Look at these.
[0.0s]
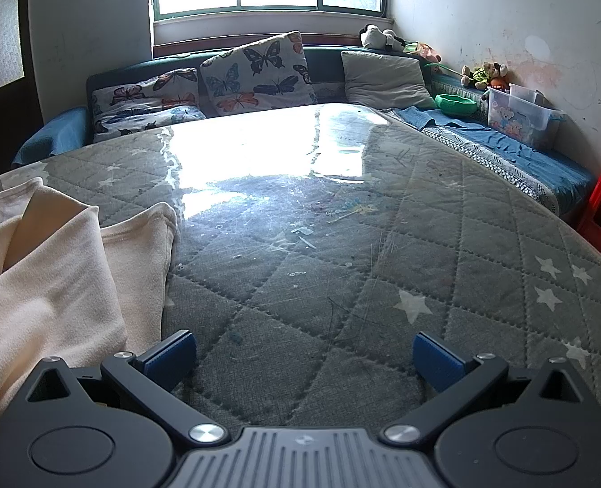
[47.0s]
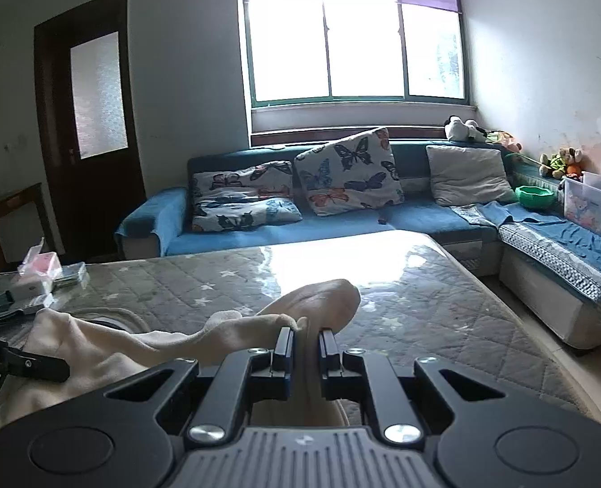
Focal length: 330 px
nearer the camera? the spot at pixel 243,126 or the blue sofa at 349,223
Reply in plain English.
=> I'd say the blue sofa at 349,223.
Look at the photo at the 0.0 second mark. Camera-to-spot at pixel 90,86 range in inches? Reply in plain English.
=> Estimated at 58.0in.
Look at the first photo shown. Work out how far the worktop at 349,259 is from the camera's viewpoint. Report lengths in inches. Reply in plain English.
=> 8.3in, roughly.
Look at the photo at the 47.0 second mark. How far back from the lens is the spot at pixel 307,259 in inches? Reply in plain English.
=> It's about 22.6in away.
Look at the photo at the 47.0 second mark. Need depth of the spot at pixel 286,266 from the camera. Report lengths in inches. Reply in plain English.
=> Estimated at 22.1in.
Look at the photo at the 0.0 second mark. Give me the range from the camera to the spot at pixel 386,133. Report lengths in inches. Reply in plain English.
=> Close to 16.7in.
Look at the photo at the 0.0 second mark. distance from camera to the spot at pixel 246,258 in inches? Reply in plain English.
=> 8.3in from the camera.
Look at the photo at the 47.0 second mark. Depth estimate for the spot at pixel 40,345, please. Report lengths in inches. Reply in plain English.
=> I'd say 7.9in.
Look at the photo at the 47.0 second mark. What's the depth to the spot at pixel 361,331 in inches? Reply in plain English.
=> 14.9in or so.
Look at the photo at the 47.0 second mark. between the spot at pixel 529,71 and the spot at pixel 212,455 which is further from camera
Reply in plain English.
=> The spot at pixel 529,71 is the farther one.
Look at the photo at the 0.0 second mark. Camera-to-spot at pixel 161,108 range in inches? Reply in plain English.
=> It's about 58.9in away.
